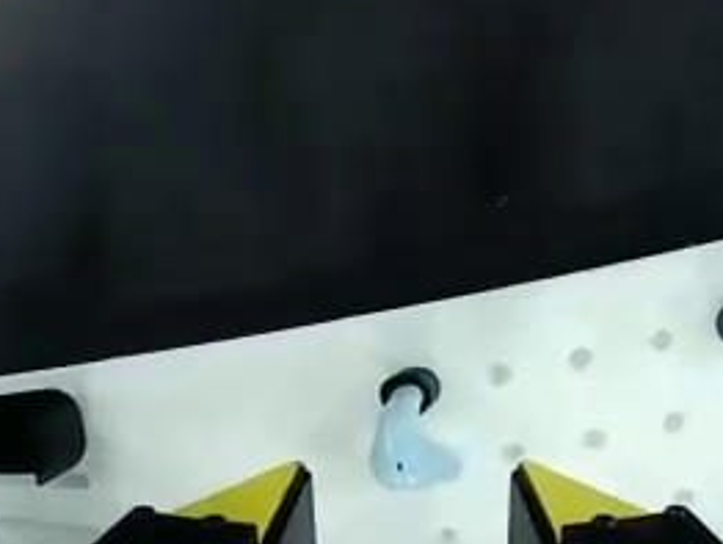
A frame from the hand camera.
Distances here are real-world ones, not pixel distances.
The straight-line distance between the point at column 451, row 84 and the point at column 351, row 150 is 3.2 cm.
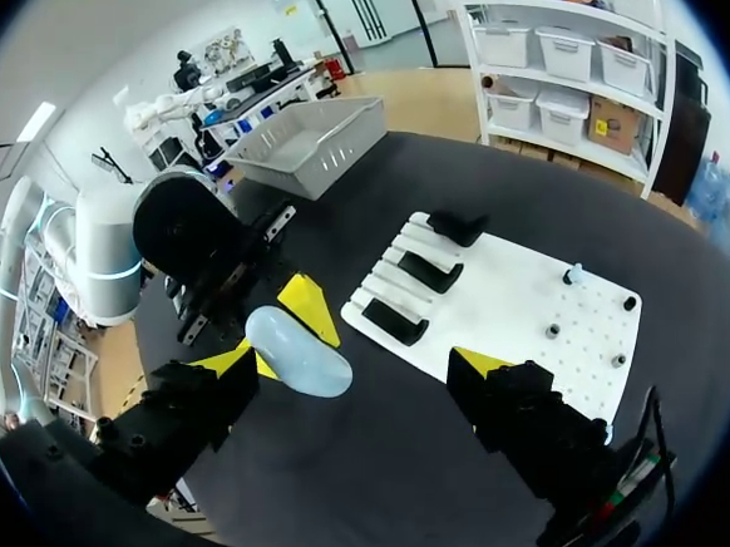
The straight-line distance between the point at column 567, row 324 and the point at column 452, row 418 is 13.2 cm.
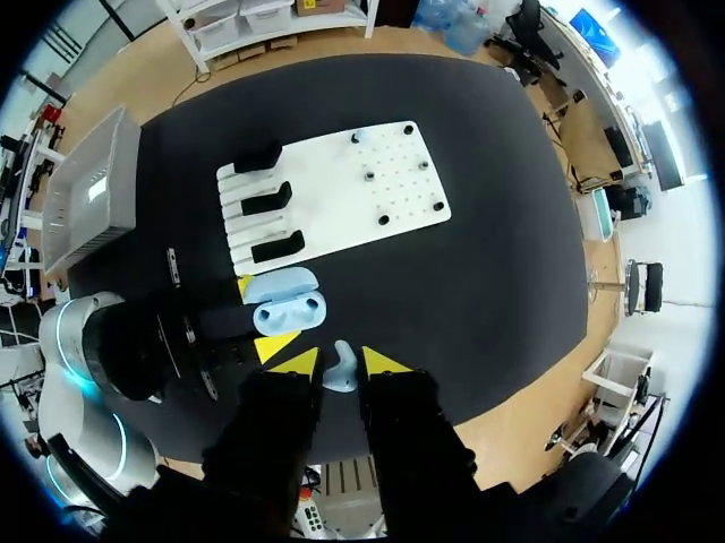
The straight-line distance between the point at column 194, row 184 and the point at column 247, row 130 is 11.2 cm.
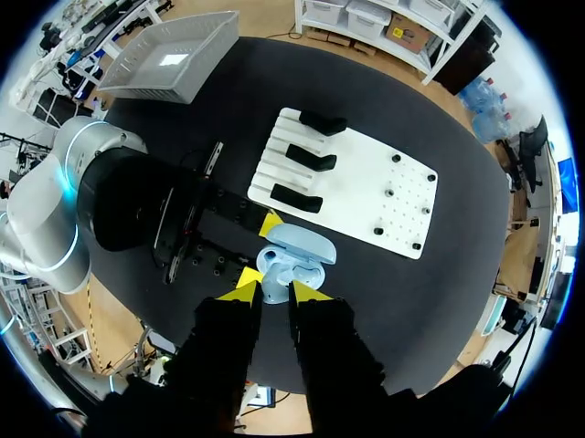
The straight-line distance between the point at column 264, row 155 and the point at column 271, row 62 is 21.1 cm.
